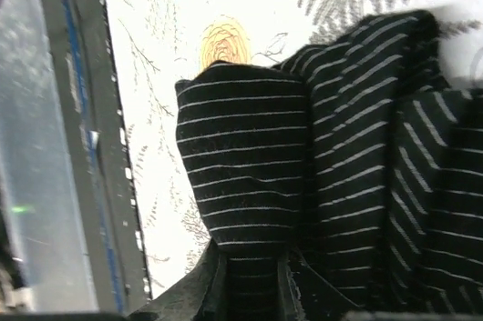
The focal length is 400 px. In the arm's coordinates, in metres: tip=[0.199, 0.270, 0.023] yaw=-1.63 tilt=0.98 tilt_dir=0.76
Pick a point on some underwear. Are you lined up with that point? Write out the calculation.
Underwear: at (413, 173)
Spot straight below the gripper: (292, 230)
Gap right in the picture: about 0.058 m
Gap up in the picture: about 0.036 m
Picture right, in the arm's axes = (cos(yaw), sin(yaw)) = (cos(-1.63), sin(-1.63)) = (-0.059, -0.998)
Picture up, in the arm's axes = (-sin(yaw), cos(yaw)) = (0.998, -0.059)
Move = gap right * picture right + gap up * picture up = 0.058 * (-0.059, -0.998) + 0.036 * (0.998, -0.059) = (0.033, -0.060) m
New position = tip + move = (0.199, 0.270) + (0.033, -0.060) = (0.232, 0.210) m
Length of the move = sqrt(0.033^2 + (-0.060)^2) = 0.068 m
Lined up (within 0.02 m)? 0.068 >= 0.02, so no
